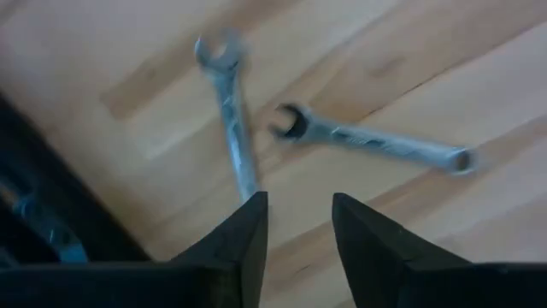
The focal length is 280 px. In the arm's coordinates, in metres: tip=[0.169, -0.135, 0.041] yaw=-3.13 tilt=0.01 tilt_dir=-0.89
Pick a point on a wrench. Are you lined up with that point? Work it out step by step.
Wrench: pixel (312, 128)
Spot straight below the gripper: (294, 160)
Error right in the image ≈ 0.009 m
Error up in the image ≈ 0.018 m
Image right, in the arm's axes = (cos(yaw), sin(yaw)) = (cos(-3.13), sin(-3.13)) = (-1.000, -0.012)
Image up, in the arm's axes = (-sin(yaw), cos(yaw)) = (0.012, -1.000)
Move = error right * image right + error up * image up = 0.009 * (-1.000, -0.012) + 0.018 * (0.012, -1.000) = (-0.009, -0.018) m
Target = tip + move = (0.169, -0.135) + (-0.009, -0.018) = (0.160, -0.153) m
Distance to move = sqrt((-0.009)^2 + (-0.018)^2) = 0.02012 m
Lined up (within 0.02 m)? 0.02012 >= 0.02, so no
